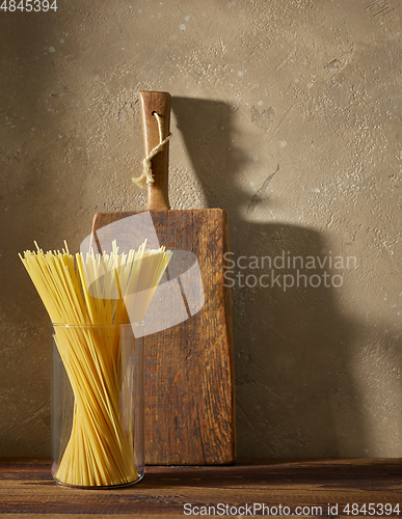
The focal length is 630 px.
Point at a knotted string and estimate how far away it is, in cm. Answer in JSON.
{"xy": [151, 155], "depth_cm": 78.4}
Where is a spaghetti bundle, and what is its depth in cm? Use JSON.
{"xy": [97, 350], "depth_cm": 64.0}
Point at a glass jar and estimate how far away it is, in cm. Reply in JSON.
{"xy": [98, 404], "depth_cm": 64.1}
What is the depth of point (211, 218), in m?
0.77
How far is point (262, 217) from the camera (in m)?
0.81
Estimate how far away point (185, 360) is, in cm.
74.6
